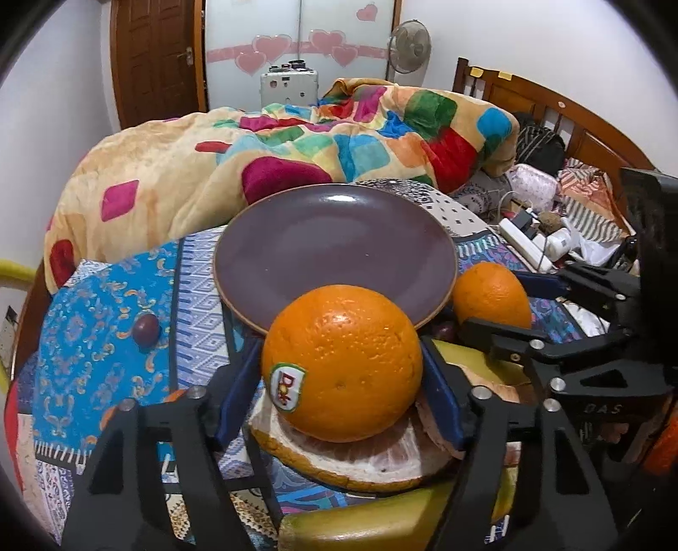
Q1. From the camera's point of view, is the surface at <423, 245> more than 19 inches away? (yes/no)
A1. No

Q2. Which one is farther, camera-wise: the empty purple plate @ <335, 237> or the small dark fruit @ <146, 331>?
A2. The empty purple plate

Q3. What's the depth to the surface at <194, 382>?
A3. 5.3 inches

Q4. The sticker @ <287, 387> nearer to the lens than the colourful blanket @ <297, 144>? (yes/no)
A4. Yes

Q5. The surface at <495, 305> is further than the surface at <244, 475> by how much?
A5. 1.1 inches

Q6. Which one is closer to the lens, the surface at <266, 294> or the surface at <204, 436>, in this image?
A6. The surface at <204, 436>

